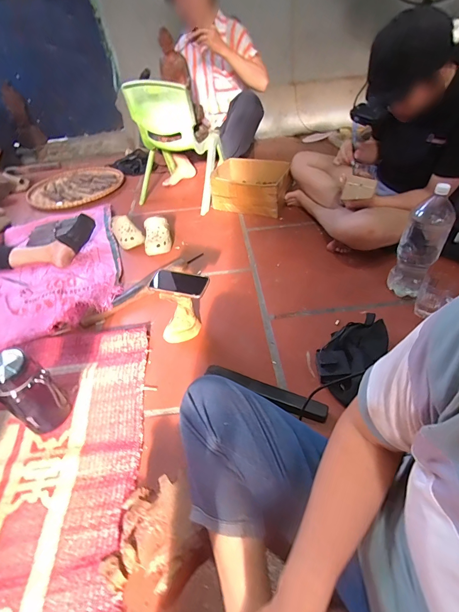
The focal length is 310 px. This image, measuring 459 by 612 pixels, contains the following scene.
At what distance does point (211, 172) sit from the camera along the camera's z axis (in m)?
1.316

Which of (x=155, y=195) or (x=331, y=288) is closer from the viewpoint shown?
(x=331, y=288)

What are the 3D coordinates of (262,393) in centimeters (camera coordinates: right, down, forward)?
(7.7, 20.6, 73.6)

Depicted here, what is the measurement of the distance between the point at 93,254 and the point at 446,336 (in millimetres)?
1233

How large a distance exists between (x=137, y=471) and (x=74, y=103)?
2.232 m

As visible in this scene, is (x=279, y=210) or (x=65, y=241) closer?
(x=65, y=241)

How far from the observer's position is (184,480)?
553 millimetres

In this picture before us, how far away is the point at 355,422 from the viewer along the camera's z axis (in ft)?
1.180

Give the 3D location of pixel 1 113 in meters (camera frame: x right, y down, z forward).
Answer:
(-1.315, -1.107, 1.793)

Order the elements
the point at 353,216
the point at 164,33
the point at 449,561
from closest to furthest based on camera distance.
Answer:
the point at 449,561 < the point at 353,216 < the point at 164,33

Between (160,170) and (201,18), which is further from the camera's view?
(160,170)

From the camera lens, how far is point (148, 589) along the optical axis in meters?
0.521

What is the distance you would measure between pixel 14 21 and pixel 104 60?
1.439 feet

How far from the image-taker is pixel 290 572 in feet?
1.061

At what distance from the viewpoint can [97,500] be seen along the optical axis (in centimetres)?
61.8

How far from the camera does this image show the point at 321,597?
0.311 m

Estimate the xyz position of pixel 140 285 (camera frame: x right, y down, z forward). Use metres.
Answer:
(-0.288, -0.065, 1.013)

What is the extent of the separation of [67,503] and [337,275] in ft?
3.140

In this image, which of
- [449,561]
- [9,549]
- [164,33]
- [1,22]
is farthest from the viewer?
[1,22]

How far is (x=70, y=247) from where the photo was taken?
1.180 meters

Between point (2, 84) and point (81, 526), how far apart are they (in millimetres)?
2257

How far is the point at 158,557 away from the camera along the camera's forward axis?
0.488 meters

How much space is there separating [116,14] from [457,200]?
182.8 cm
